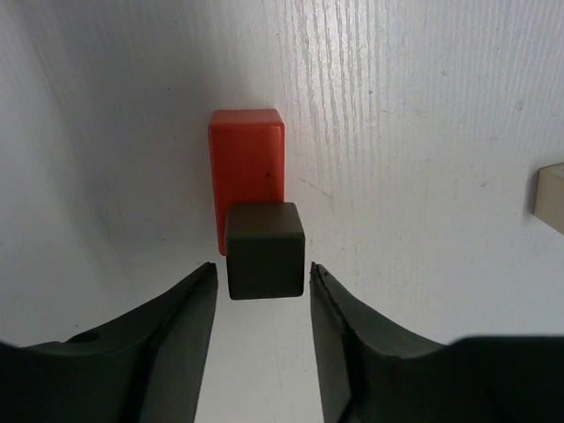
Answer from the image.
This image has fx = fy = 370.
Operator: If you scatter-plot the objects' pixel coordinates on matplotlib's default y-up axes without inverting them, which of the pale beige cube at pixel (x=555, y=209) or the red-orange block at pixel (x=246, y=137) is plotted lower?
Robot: the red-orange block
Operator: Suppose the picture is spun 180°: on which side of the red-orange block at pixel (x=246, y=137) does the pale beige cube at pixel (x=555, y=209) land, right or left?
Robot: left
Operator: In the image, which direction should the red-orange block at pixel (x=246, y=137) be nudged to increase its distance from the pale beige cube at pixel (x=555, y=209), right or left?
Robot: left
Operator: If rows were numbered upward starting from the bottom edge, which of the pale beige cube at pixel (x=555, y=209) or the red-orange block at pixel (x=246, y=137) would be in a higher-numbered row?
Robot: the red-orange block
